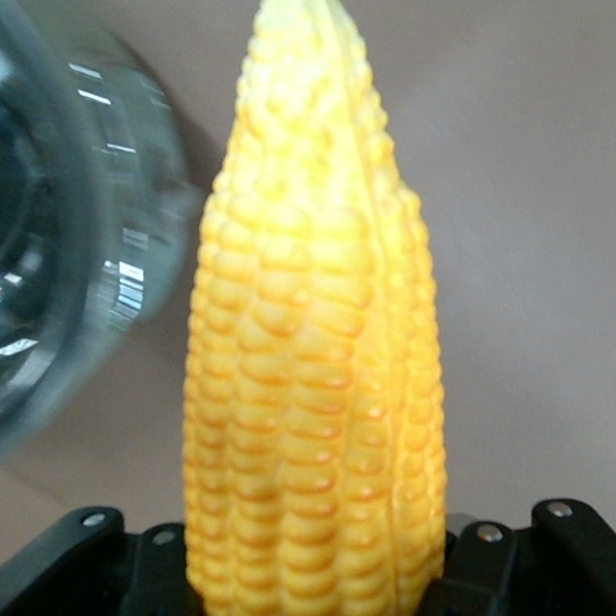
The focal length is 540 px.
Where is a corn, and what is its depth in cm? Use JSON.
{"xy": [316, 477], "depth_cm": 9.0}
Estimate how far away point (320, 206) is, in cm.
9.1
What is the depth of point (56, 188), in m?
0.215
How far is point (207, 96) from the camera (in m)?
0.309
